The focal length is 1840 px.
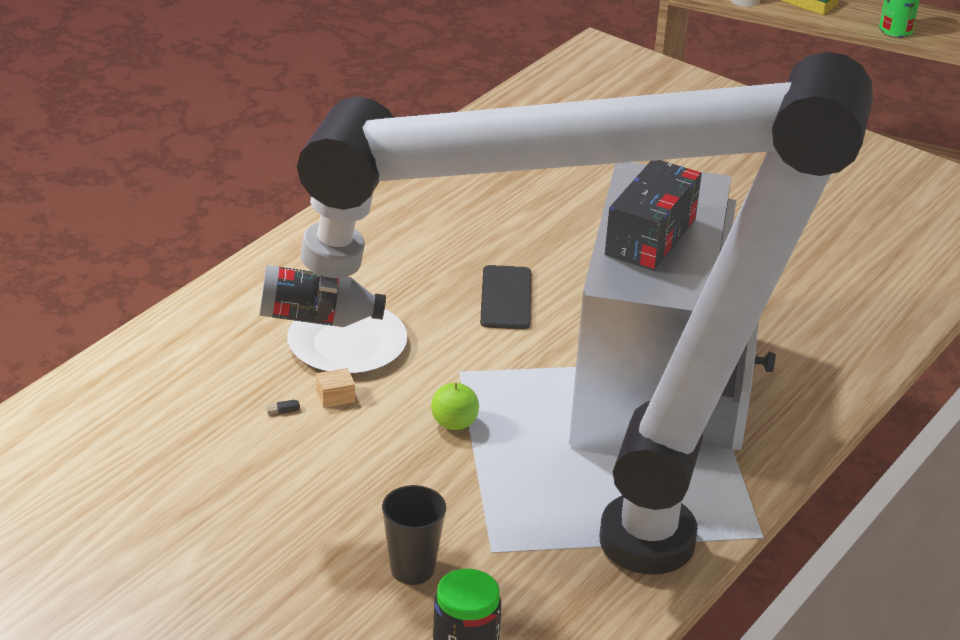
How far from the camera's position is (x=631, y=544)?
217.6cm

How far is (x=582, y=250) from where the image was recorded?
8.964 feet

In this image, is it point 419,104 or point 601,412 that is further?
point 419,104

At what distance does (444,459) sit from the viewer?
7.677 feet

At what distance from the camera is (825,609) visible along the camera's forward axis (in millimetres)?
1561

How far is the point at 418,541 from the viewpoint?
2.10 metres

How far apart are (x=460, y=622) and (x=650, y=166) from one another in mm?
674

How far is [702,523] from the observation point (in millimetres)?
2262

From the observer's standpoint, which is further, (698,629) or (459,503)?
(698,629)

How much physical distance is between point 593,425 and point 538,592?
0.882ft

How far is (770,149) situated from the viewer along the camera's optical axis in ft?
6.07

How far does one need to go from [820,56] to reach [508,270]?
0.90 m

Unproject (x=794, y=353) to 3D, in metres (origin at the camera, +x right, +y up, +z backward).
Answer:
(0.436, -0.046, -2.550)

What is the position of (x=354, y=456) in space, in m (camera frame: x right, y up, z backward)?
(-0.159, -0.173, -2.337)

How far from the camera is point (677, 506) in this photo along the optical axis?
7.112ft

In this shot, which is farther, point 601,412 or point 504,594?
point 601,412

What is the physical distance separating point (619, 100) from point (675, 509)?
532mm
